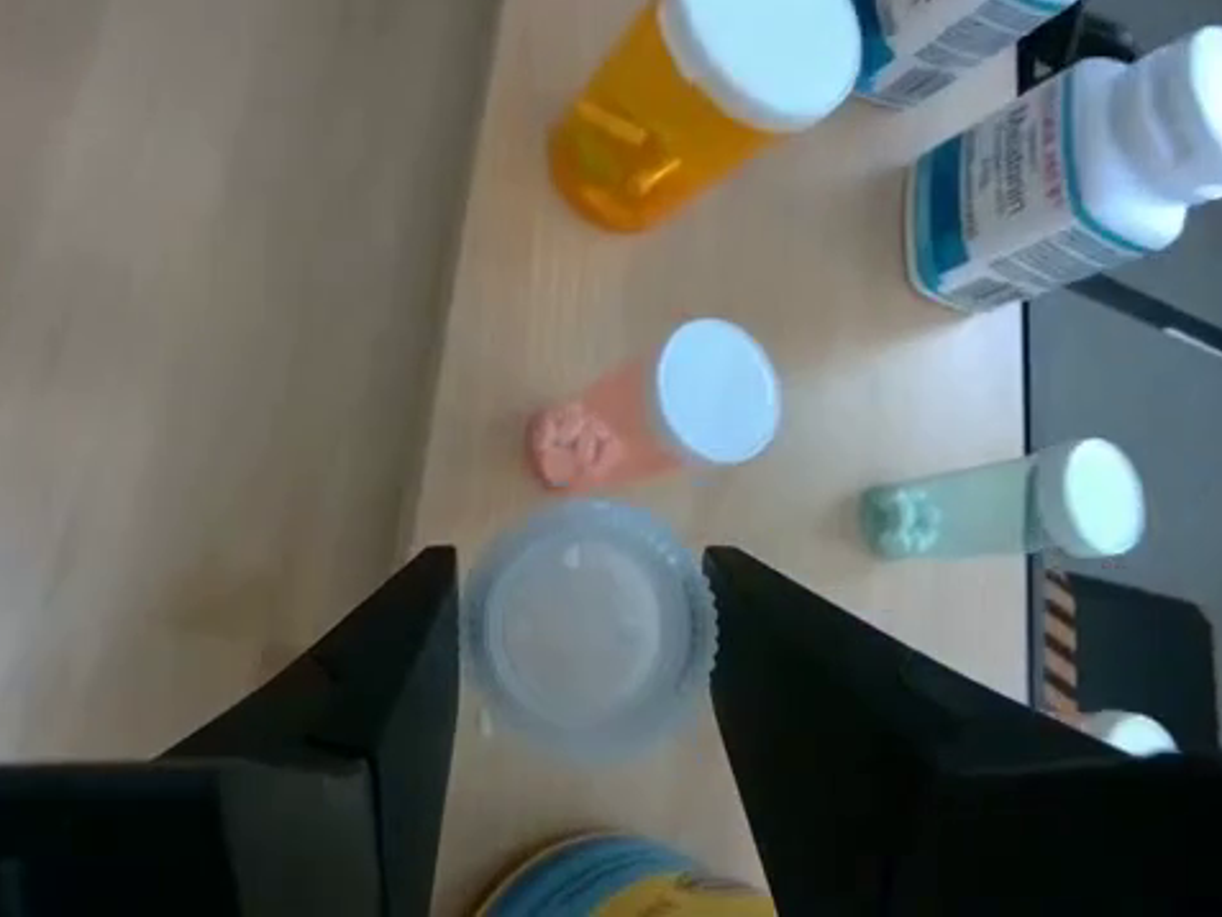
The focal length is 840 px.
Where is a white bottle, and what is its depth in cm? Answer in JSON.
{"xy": [1059, 188], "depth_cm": 21.3}
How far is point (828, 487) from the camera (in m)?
0.233
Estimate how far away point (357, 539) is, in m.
0.225
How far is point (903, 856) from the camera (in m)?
0.063
